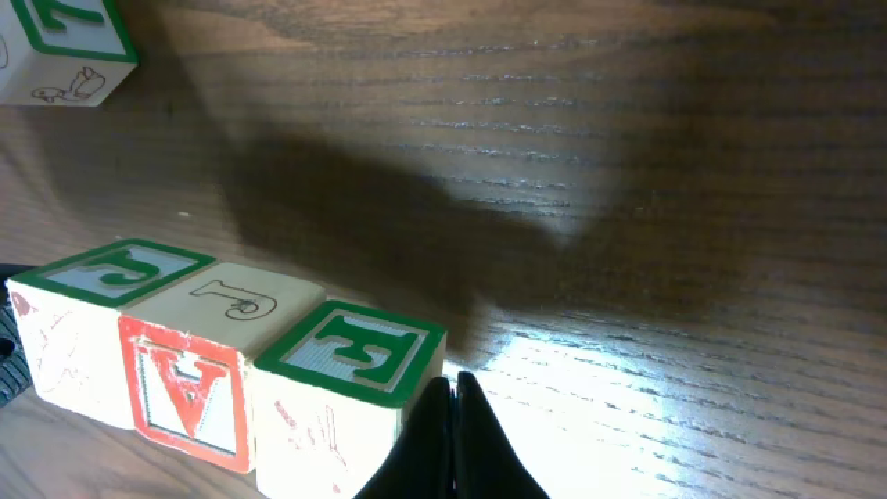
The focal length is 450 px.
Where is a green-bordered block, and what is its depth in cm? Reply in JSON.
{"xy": [72, 295], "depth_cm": 9.5}
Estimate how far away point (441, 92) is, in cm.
10.6
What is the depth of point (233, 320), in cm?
9.3
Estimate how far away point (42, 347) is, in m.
0.102
